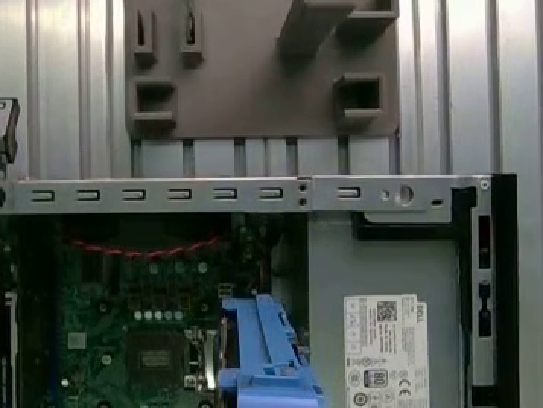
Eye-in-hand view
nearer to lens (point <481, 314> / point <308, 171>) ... Point <481, 314>.
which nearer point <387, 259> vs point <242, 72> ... Point <387, 259>.
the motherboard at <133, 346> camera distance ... 44.0 centimetres.
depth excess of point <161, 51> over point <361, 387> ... 13.5 centimetres.
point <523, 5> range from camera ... 47.9 centimetres.
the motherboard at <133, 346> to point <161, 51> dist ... 22.1 centimetres.
